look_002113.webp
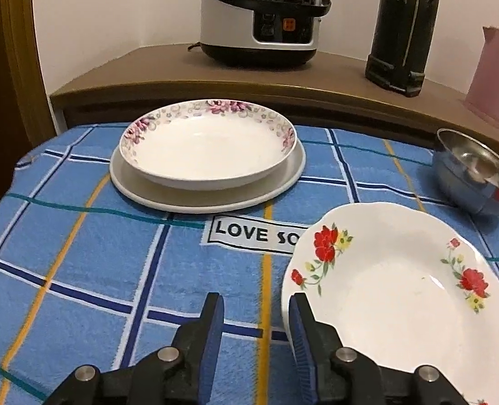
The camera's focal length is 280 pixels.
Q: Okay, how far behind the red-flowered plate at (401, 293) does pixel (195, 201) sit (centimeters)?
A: 5.2
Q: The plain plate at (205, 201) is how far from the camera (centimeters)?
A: 22.0
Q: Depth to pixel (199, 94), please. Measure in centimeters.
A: 36.6
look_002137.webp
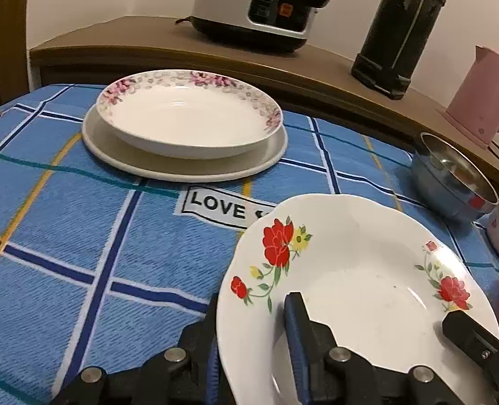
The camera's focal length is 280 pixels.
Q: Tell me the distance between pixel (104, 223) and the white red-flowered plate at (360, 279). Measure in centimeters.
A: 16.4
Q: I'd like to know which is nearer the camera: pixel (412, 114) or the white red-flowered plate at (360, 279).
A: white red-flowered plate at (360, 279)
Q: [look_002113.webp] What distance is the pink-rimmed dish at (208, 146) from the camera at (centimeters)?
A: 29.2
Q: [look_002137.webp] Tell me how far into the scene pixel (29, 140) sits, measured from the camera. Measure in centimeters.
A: 19.9
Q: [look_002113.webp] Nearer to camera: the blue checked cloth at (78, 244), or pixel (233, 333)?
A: pixel (233, 333)
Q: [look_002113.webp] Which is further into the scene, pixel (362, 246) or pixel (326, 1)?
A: pixel (326, 1)
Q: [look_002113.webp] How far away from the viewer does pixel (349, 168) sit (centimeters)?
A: 28.3
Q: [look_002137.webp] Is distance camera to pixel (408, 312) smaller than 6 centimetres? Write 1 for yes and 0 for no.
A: 0
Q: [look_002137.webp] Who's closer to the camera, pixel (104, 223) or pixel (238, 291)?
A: pixel (238, 291)
